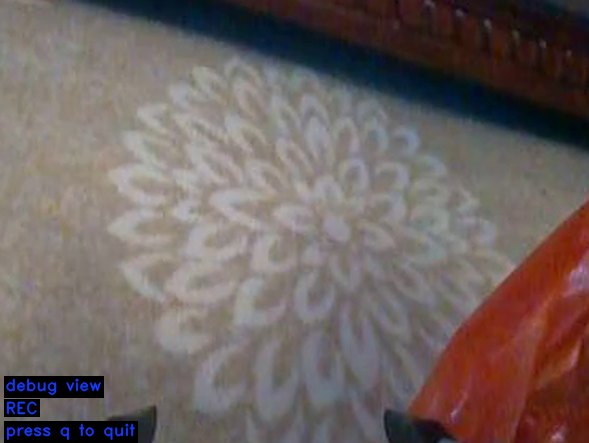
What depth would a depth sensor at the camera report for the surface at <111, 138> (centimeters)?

48.4 centimetres.

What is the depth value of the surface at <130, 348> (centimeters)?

36.9 centimetres.

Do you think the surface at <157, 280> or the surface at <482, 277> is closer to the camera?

The surface at <157, 280>.

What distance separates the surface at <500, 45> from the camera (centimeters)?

63.8 centimetres.

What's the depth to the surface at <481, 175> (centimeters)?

69.8 centimetres.

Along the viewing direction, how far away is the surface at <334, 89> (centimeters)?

67.5 centimetres.

